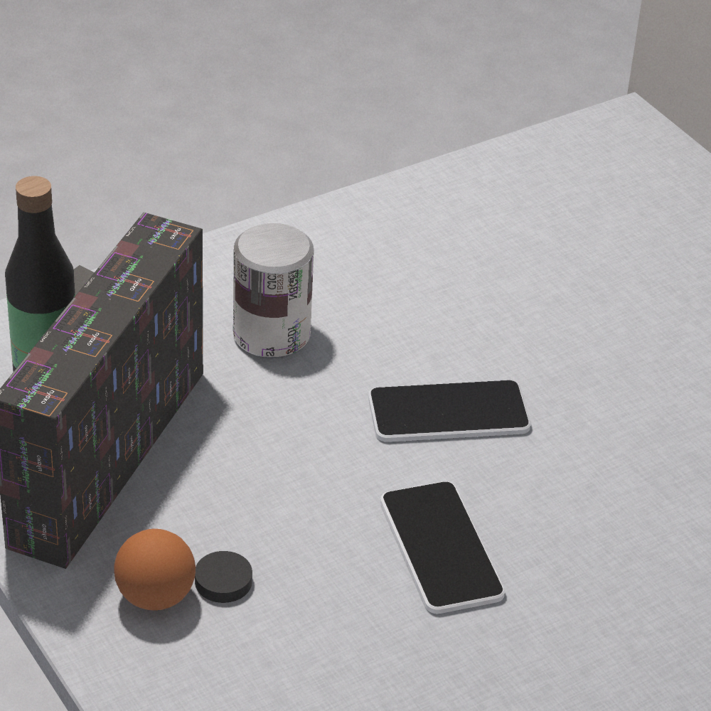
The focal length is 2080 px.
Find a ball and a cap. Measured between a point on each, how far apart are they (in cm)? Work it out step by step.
Ball: at (154, 569), depth ≈ 167.1 cm
Cap: at (223, 576), depth ≈ 173.0 cm
Gap in the image plane ≈ 5.3 cm
Depth gap = 173.0 - 167.1 = 5.9 cm
Distance = √(gap in the image plane² + depth gap²) = √(5.3² + 5.9²) = 7.9 cm
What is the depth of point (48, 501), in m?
1.699
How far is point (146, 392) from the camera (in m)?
1.810
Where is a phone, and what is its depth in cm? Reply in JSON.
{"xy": [441, 547], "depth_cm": 177.2}
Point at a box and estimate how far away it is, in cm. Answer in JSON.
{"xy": [100, 389], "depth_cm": 170.6}
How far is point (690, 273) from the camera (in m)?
2.090
